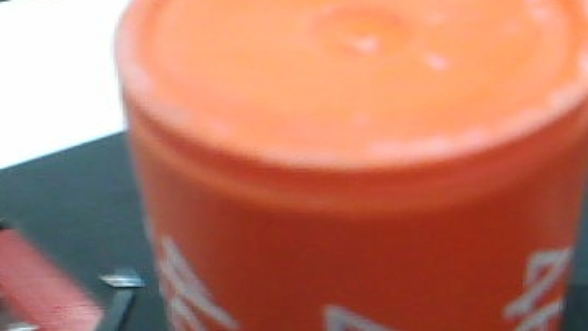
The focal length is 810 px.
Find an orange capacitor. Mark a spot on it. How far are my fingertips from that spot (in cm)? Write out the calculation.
Where the fingertips would meet: pixel (358, 322), depth ≈ 12.0 cm
Orange capacitor: pixel (367, 231), depth ≈ 6.7 cm
Ahead = object depth − fingertip depth = 6.7 − 12.0 = -5.3 cm
Right of the fingertips ≈ 0.1 cm
Down from the fingertips ≈ -2.1 cm
Straight-line distance = √(ahead² + right² + down²) = √((-5.3)² + 0.1² + (-2.1)²) = 5.7 cm
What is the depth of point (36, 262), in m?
0.603
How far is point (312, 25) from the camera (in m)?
0.084
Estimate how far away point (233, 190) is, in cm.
6.9
